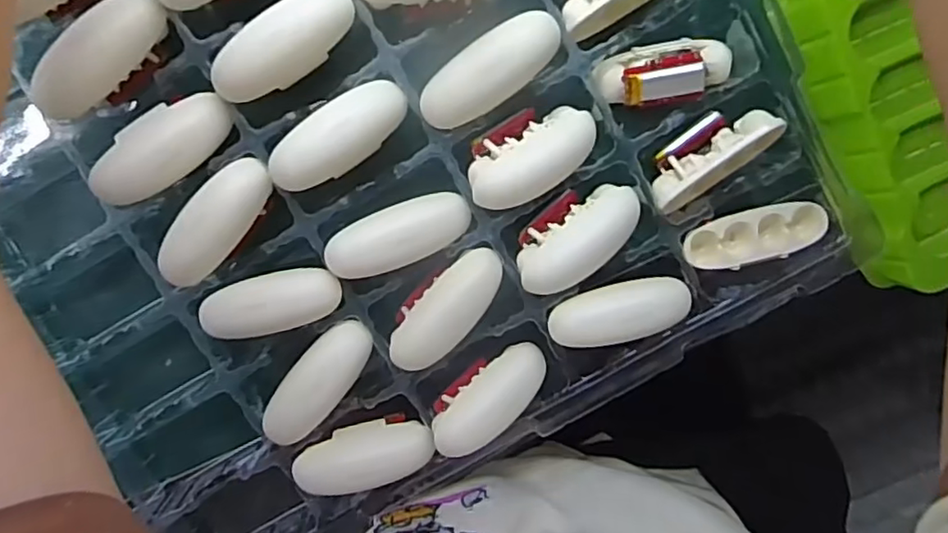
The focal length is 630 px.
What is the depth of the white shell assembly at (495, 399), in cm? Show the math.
Edge pixels: (434, 444), (546, 362)
Physical span: about 6.7 cm
Span in pixels = sqrt((546 - 434)^2 + (444 - 362)^2) = 139 px
Depth = focal length * physical span / span in pixels = 630 * 6.7 / 139 = 30.4 cm
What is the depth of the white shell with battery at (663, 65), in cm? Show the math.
Edge pixels: (595, 85), (732, 56)
Physical span: about 6.3 cm
Span in pixels = sqrt((732 - 595)^2 + (85 - 56)^2) = 140 px
Depth = focal length * physical span / span in pixels = 630 * 6.3 / 140 = 28.4 cm
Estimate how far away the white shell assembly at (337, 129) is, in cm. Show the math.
Edge pixels: (273, 182), (401, 90)
Physical span: about 7.0 cm
Span in pixels = sqrt((401 - 273)^2 + (182 - 90)^2) = 158 px
Depth = focal length * physical span / span in pixels = 630 * 7.0 / 158 = 27.9 cm
